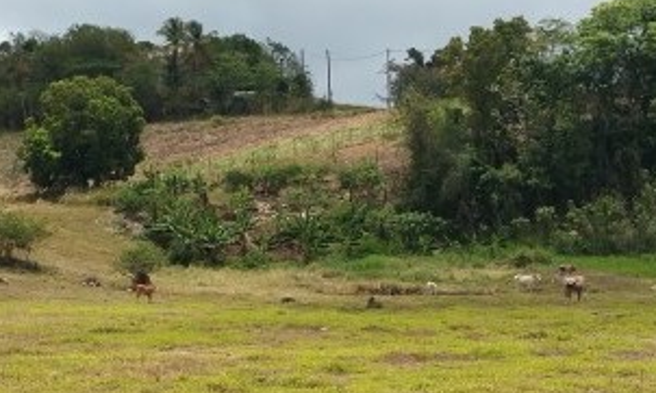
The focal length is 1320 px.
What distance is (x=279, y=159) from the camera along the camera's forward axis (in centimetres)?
7815

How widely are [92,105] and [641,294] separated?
3594 cm

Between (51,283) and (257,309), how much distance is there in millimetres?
11463

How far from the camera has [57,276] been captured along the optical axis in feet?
168

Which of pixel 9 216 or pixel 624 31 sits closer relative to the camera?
pixel 9 216

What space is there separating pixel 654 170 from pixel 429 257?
13.1m

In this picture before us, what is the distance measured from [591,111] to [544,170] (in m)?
3.95

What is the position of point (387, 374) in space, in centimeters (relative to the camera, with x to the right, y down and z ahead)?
(106, 320, 2388)

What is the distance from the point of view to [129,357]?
86.8 feet

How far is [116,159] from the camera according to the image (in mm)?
74124

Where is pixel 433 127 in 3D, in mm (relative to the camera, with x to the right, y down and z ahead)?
(5396, -3585, 69124)

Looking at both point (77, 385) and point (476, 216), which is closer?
point (77, 385)

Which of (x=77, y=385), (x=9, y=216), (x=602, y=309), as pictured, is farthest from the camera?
(x=9, y=216)

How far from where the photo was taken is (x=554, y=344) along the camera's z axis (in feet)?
98.0

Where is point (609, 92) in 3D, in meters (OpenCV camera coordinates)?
(14.04, -5.22, 67.98)

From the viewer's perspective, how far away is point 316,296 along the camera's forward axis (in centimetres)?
4784

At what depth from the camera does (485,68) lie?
226 ft

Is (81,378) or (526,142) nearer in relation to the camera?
(81,378)

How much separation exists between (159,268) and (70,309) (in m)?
17.6

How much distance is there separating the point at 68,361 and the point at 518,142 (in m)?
46.4

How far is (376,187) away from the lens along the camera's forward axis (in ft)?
232

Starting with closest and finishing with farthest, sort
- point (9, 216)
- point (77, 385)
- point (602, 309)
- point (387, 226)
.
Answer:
point (77, 385)
point (602, 309)
point (9, 216)
point (387, 226)

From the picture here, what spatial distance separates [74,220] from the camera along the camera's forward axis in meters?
65.4
